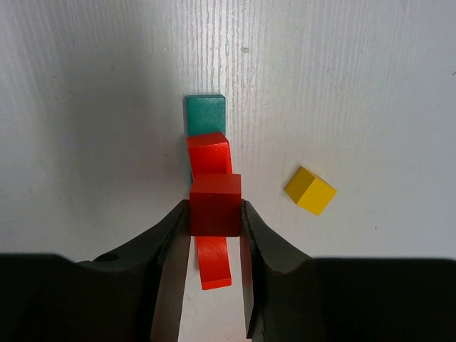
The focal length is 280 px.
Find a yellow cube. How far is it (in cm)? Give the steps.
Pixel: (309, 192)
Edge pixels: (291, 178), (326, 204)
Size in pixels = sqrt((326 - 291)^2 + (204 - 178)^2) = 44 px
Physical size: about 3.4 cm
Depth = focal length * physical size / size in pixels = 280 * 3.4 / 44 = 21.6 cm
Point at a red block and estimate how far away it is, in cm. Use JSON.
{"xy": [216, 199], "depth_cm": 13.7}
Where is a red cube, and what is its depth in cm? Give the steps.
Pixel: (209, 154)
Edge pixels: (190, 157), (229, 151)
Size in pixels = sqrt((229 - 190)^2 + (157 - 151)^2) = 39 px
Physical size: about 2.4 cm
Depth = focal length * physical size / size in pixels = 280 * 2.4 / 39 = 17.2 cm
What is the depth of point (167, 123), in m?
0.193
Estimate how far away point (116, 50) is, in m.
0.169
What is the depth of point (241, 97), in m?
0.196
